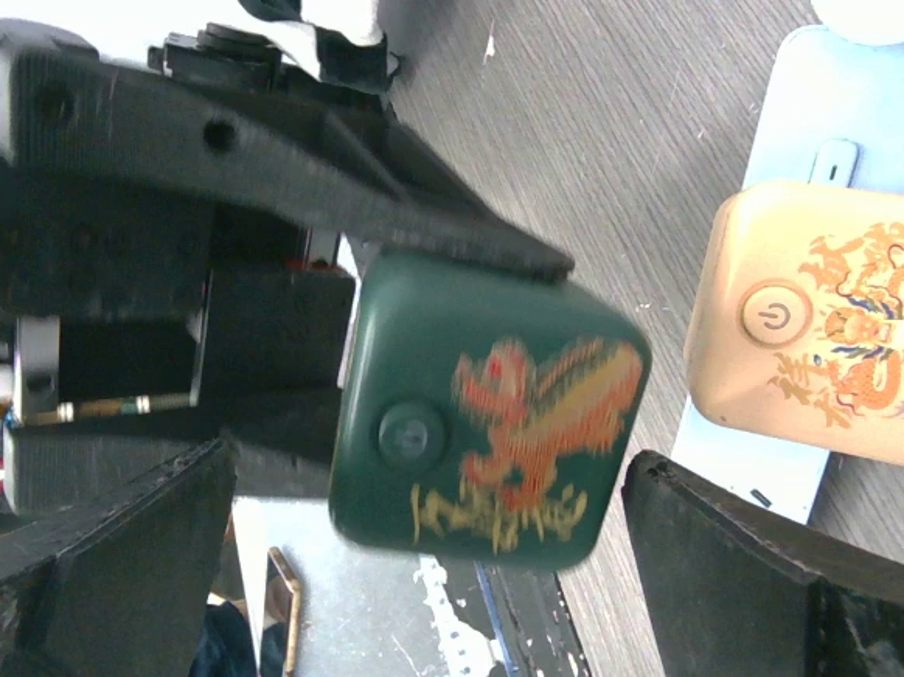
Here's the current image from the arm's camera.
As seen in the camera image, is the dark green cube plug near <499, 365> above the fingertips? Yes.
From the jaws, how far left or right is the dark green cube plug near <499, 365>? Right by 1.4 centimetres.
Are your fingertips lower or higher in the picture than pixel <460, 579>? Higher.
